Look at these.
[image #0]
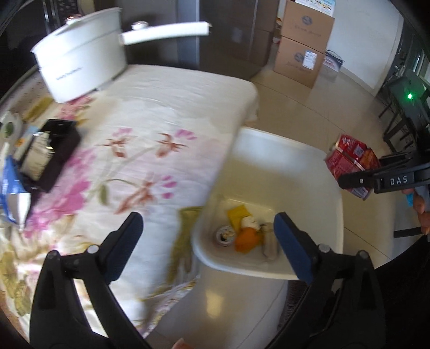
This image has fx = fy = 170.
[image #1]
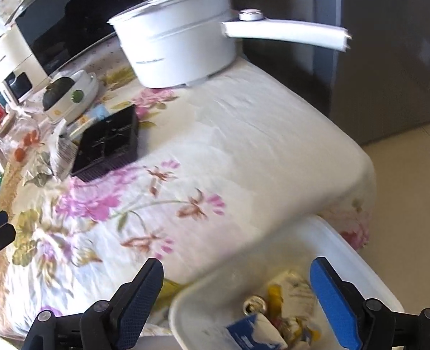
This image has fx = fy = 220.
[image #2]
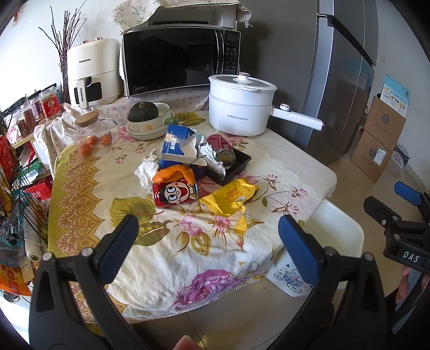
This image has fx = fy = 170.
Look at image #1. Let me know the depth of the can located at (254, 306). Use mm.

344

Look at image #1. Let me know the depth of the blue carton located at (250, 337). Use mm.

301

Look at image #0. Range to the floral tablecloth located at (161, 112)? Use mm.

219

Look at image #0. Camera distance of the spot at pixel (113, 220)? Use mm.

134

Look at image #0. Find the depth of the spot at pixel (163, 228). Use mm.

133

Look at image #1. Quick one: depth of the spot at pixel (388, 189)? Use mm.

471

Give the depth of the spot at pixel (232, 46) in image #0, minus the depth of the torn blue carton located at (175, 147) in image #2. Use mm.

121

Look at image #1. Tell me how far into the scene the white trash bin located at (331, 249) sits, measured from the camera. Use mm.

232

